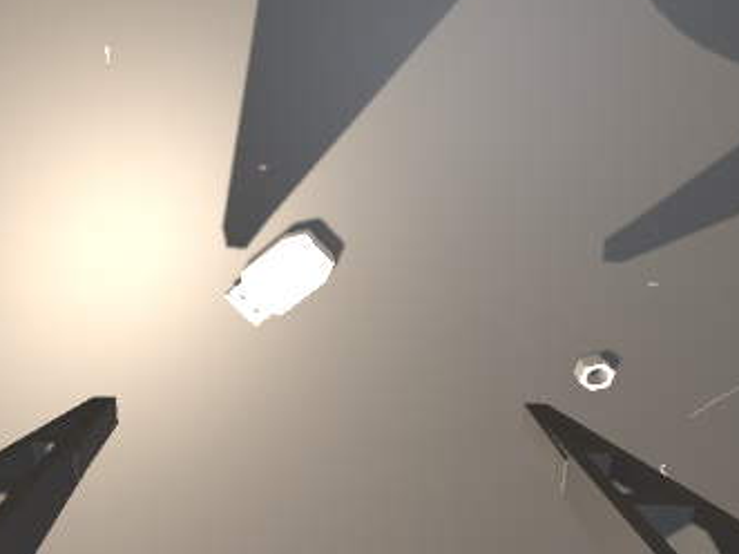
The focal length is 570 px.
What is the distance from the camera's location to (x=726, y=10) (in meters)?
0.15

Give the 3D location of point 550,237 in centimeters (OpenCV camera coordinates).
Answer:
(5.2, -1.2, 17.5)

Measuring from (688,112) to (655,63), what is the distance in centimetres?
1.7

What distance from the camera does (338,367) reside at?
0.639 ft

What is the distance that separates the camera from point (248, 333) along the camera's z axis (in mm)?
187

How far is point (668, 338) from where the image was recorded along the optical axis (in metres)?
0.19

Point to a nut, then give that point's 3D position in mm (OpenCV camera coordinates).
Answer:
(599, 376), at (74, 32, 198)

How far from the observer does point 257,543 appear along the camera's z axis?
0.24m

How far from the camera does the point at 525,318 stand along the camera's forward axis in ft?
0.62

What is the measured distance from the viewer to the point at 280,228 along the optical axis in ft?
0.56

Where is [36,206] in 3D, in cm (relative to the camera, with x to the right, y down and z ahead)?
(-10.1, -2.1, 16.2)

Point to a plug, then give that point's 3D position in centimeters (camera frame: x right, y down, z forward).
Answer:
[282, 275], at (-2.6, 0.0, 16.8)

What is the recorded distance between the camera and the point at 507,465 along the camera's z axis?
0.22 m
